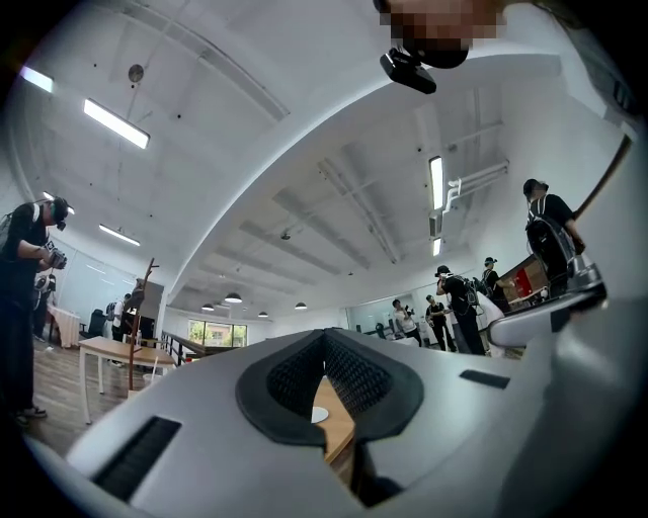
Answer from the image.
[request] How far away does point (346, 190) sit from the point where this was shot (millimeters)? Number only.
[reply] 2589
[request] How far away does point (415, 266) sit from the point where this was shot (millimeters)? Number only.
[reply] 5375
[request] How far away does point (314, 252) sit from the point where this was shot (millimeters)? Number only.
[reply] 5070
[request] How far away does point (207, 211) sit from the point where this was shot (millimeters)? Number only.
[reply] 2978
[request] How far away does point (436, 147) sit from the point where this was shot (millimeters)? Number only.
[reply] 1903
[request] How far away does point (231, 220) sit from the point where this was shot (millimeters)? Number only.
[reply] 1376
